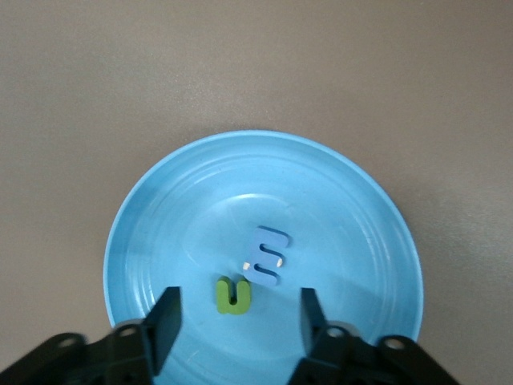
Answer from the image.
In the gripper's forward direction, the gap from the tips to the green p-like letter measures 1.8 inches.
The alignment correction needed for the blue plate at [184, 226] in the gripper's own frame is 1.6 inches to the left and 1.5 inches up.
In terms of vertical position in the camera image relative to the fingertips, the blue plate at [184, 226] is further up.
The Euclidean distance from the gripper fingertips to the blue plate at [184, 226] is 2.9 inches.
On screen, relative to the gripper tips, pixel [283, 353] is lower.
